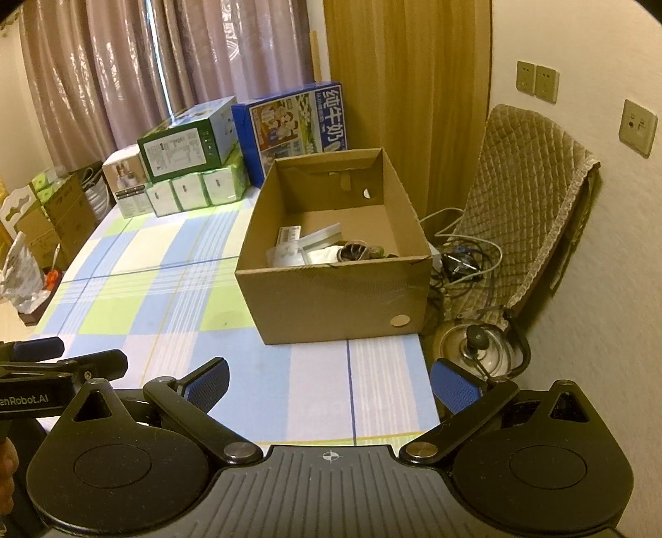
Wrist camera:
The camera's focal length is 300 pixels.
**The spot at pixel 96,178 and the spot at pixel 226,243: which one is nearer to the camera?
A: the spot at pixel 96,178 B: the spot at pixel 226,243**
B

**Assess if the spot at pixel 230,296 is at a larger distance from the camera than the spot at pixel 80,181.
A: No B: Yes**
A

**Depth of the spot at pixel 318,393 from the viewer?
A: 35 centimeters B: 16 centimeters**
A

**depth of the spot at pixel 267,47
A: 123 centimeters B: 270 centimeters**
A

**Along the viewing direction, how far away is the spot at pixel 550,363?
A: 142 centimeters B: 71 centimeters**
B

